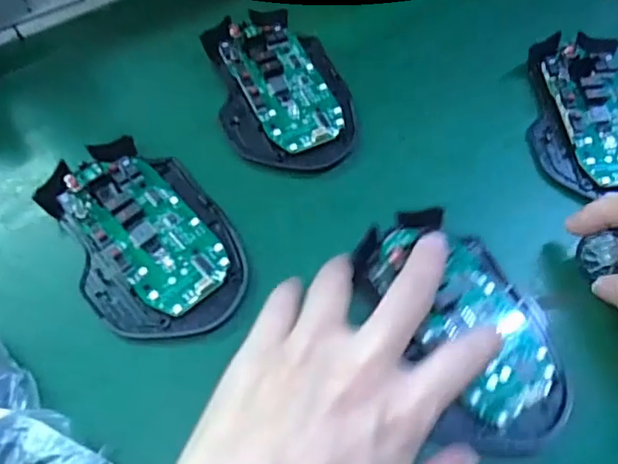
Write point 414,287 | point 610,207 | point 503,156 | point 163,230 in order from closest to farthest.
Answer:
point 414,287, point 610,207, point 163,230, point 503,156

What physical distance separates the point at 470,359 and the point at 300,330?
6.5 centimetres

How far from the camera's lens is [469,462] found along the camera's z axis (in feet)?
0.702

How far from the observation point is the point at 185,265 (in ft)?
0.867

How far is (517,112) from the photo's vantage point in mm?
316

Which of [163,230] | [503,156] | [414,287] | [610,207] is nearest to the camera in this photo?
[414,287]

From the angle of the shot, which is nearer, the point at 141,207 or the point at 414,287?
the point at 414,287

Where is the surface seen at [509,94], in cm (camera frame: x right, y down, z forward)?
(11.9, -8.2, 32.4)

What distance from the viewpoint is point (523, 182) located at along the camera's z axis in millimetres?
295

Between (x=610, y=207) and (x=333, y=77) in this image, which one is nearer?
(x=610, y=207)

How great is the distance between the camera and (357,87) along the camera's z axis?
0.324 metres

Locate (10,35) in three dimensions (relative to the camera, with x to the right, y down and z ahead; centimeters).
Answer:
(-18.3, -12.0, 34.7)

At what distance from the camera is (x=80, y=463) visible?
0.666 ft

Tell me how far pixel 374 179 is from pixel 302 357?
0.135 metres

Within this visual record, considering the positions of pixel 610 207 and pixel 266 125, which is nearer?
pixel 610 207

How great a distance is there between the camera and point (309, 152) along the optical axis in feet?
0.993

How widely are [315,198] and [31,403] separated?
0.159 meters

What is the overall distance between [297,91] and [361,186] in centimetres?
7.0

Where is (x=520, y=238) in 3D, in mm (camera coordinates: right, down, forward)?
(111, 3, 284)

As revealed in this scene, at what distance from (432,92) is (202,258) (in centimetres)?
17.1

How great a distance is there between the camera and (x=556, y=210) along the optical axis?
0.287 m

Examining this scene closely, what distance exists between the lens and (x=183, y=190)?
0.288m
